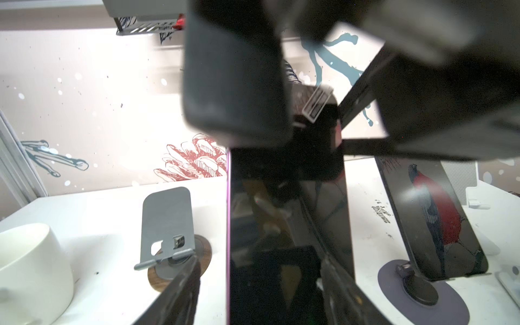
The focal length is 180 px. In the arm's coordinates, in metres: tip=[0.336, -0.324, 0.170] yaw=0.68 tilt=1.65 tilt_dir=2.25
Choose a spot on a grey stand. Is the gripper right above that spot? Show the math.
Grey stand: at (448, 312)
Where the gripper would land: (257, 264)
Error right in the image ≈ 0.209 m
Error up in the image ≈ 0.058 m, after correcting for the viewing angle (in raw pixels, the point is below the landing spot)
Image right, in the arm's axes = (cos(yaw), sin(yaw)) = (cos(0.68), sin(0.68)) = (0.778, 0.629)
Image up, in the arm's axes = (-sin(yaw), cos(yaw)) = (-0.629, 0.778)
Move = error right * image right + error up * image up = 0.209 * (0.778, 0.629) + 0.058 * (-0.629, 0.778) = (0.126, 0.177) m
Target = tip + move = (0.336, -0.324) + (0.126, 0.177) = (0.462, -0.147) m
Length of the move = sqrt(0.126^2 + 0.177^2) = 0.217 m
Lined up (within 0.02 m)? 0.217 >= 0.02, so no
